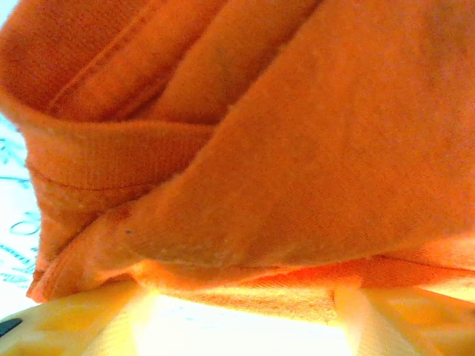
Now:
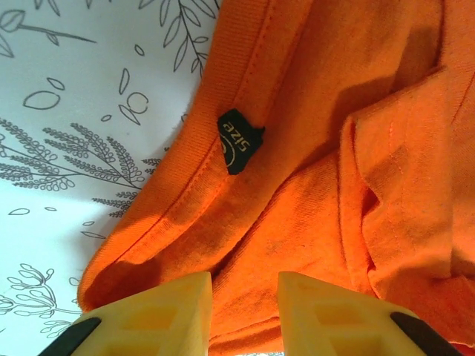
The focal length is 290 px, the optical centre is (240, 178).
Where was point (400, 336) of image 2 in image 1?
on the gripper
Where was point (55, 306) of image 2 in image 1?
out of view
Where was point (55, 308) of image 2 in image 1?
out of view
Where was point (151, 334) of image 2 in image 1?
on the gripper
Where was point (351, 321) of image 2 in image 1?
on the gripper
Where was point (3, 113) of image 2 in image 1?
out of view
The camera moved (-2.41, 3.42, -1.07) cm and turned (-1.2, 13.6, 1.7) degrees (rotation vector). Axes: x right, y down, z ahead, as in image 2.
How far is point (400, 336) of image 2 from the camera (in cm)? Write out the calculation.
Same point in image 1: it moves with the camera, so can't triangulate
Depth: about 5.5 cm
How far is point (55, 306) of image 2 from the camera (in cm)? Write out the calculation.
Same point in image 1: out of view, so can't triangulate
Depth: about 12.3 cm
